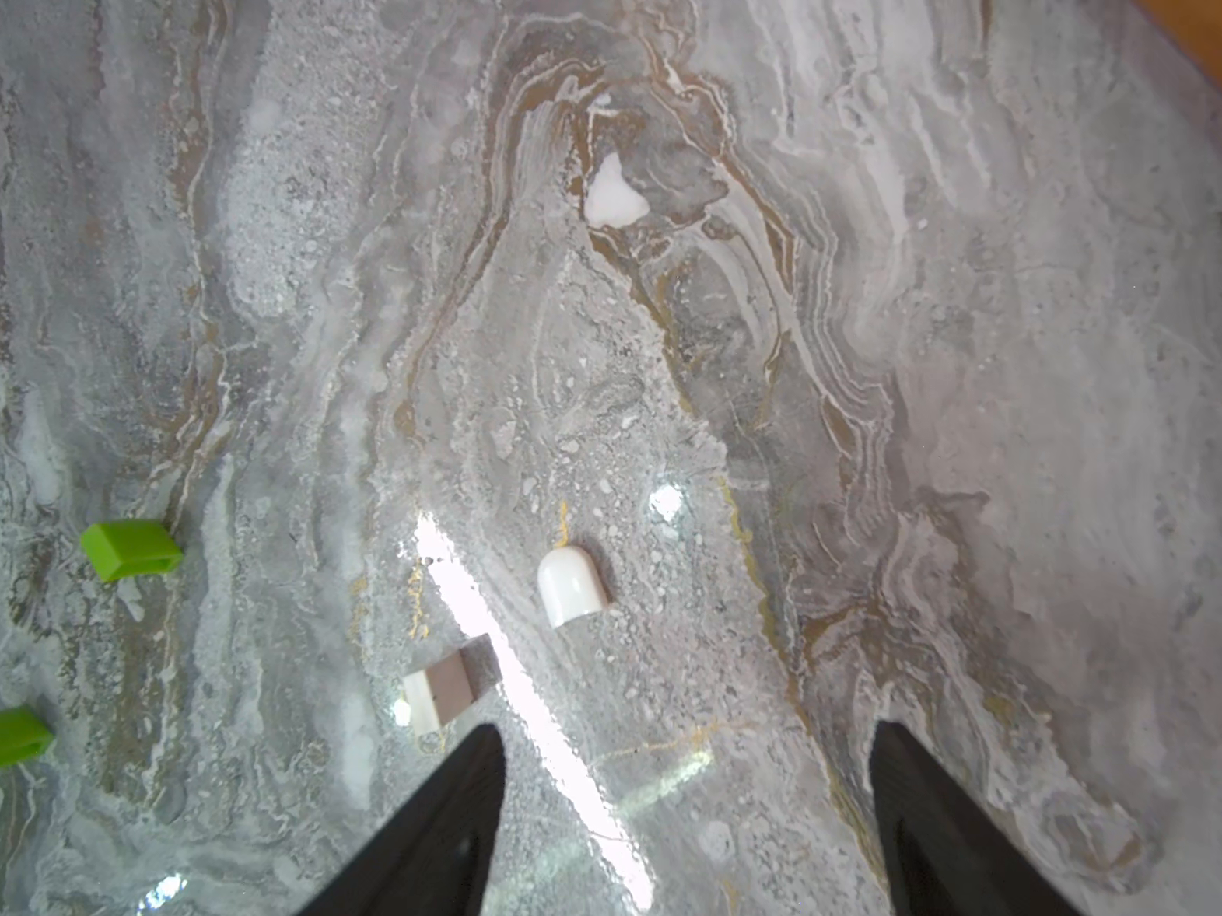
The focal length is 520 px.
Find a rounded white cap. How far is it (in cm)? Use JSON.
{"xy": [570, 585], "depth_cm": 14.8}
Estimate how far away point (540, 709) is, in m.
0.157
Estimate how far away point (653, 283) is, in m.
0.155
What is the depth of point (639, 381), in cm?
15.5
